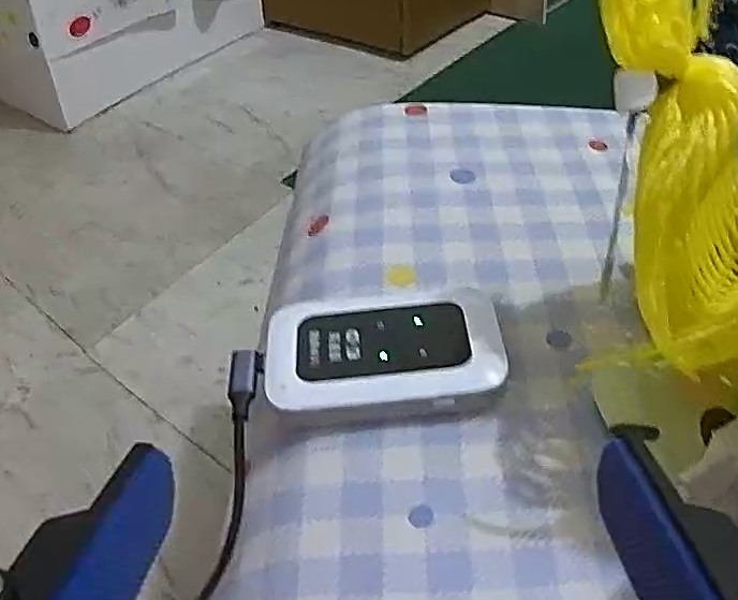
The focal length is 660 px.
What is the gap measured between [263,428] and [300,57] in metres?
1.360

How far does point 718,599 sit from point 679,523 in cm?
1.6

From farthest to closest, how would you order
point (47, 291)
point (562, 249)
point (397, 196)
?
point (47, 291), point (397, 196), point (562, 249)

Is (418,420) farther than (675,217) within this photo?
Yes

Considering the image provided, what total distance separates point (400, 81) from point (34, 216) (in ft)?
2.644

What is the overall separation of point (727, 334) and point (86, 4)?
1355 millimetres

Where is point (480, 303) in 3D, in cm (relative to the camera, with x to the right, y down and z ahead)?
(4.7, 0.1, 28.0)

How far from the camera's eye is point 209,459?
753 mm

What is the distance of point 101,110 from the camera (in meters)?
1.337

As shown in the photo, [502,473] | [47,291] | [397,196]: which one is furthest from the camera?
[47,291]

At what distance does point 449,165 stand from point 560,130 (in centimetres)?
8.8

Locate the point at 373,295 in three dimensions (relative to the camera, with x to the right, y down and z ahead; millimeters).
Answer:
(2, -2, 314)

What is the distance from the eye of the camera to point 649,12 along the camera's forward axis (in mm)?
197

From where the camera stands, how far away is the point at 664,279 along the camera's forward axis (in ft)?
0.656

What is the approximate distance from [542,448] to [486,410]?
2.8cm

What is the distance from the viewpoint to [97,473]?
736 mm

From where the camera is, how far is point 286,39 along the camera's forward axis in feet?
5.109

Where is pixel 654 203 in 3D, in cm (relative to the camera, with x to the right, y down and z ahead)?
(9.2, -3.1, 19.9)

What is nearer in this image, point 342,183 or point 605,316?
point 605,316

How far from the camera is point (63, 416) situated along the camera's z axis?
0.793 meters

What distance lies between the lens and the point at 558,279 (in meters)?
0.316

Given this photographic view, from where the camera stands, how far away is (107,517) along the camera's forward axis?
0.090 m

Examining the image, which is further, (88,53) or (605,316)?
(88,53)
